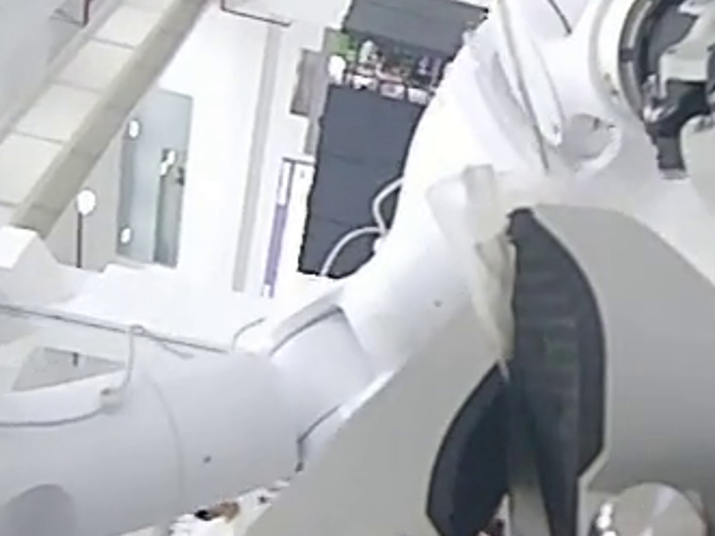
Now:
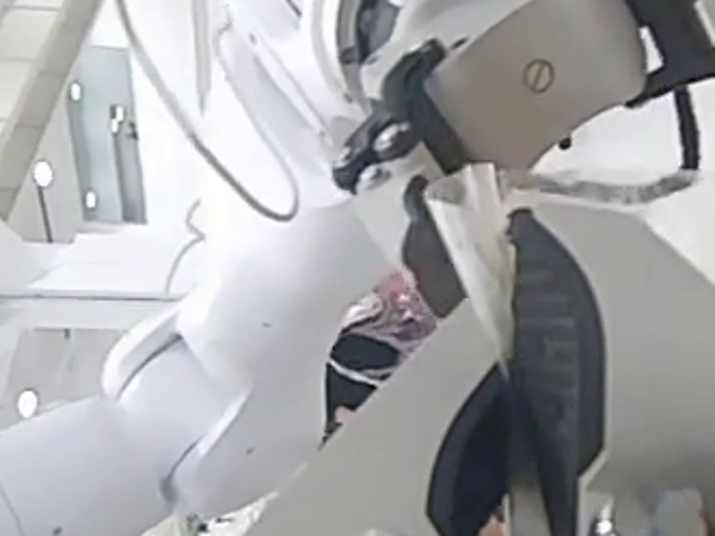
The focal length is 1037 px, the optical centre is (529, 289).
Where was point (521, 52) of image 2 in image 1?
out of view
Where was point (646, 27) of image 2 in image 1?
out of view
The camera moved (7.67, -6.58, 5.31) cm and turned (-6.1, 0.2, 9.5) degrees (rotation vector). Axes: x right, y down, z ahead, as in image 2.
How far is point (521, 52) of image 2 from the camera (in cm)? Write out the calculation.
Same point in image 1: out of view, so can't triangulate
Depth by eye ≈ 26.1 cm
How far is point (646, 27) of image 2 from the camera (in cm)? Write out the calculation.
Same point in image 1: out of view, so can't triangulate
Depth by eye ≈ 26.5 cm
